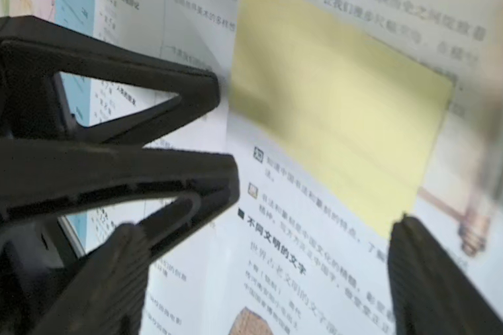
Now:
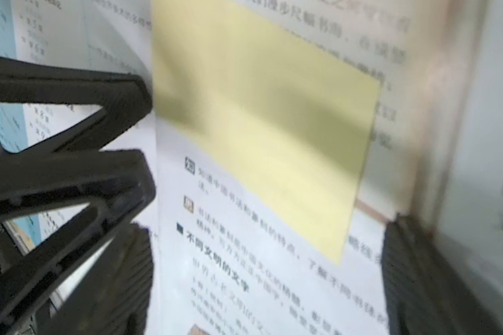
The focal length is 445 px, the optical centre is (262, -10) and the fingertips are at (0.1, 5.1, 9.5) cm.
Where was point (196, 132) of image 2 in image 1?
[269, 124]
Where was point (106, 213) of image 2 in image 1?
[198, 208]
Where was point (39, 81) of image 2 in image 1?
[133, 66]
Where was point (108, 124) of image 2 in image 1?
[182, 111]
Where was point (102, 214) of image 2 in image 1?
[195, 209]
